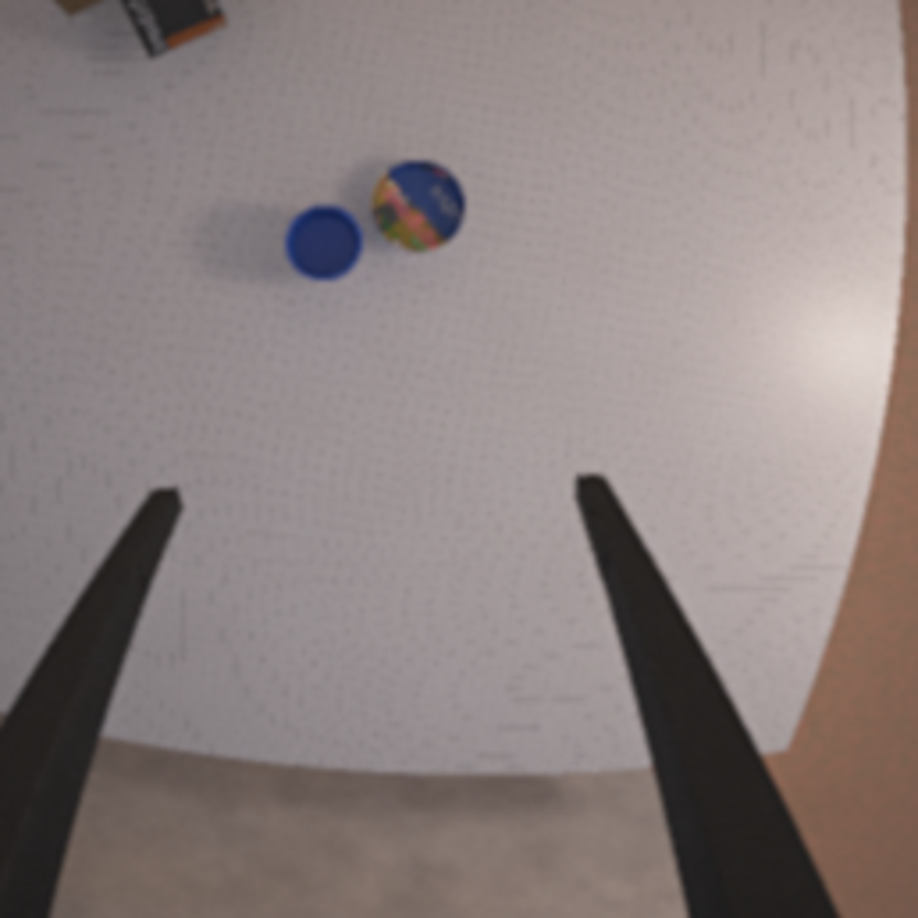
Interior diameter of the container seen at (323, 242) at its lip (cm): 3.7 centimetres
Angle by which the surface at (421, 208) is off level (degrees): 0°
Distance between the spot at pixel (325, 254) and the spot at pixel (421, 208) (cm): 5.9 centimetres
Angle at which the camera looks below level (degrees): 75°
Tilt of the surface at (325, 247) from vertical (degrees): 90°
